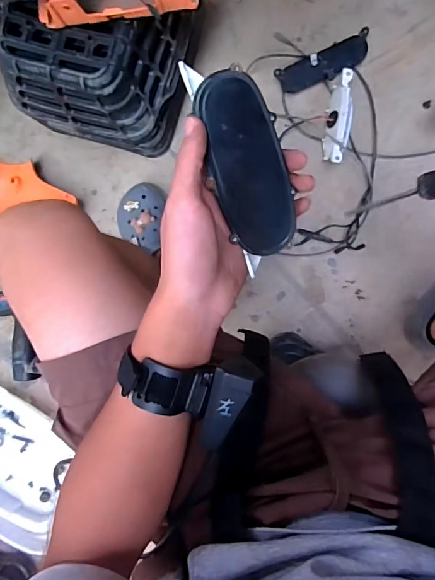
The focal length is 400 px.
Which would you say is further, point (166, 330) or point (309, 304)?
point (309, 304)

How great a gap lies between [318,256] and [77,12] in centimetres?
52.2

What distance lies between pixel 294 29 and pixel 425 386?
65.8 centimetres

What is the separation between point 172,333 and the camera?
11.30 inches

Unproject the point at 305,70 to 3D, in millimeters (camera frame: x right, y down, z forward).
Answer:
(152, -378, 696)

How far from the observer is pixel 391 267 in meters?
0.72

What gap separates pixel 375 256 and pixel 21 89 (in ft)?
2.10

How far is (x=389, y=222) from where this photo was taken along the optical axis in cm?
70.4

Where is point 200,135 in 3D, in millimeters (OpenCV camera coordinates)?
(-11, -101, 264)

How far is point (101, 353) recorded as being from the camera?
0.34 m

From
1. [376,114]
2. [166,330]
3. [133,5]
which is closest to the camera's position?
[166,330]

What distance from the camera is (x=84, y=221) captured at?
0.36 m

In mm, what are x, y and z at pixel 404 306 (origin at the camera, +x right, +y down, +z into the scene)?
(331, 28, 714)

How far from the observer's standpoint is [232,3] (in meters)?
0.73

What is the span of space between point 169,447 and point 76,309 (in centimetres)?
13.4

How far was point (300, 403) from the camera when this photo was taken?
1.376 feet

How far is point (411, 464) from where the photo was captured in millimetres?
329

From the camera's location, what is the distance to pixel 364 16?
715mm

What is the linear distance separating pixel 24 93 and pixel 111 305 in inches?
18.46

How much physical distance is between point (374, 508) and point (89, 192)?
2.350 feet

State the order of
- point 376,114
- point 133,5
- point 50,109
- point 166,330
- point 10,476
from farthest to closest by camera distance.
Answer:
1. point 10,476
2. point 376,114
3. point 50,109
4. point 133,5
5. point 166,330

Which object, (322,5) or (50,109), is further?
(322,5)

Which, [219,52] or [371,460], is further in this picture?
[219,52]
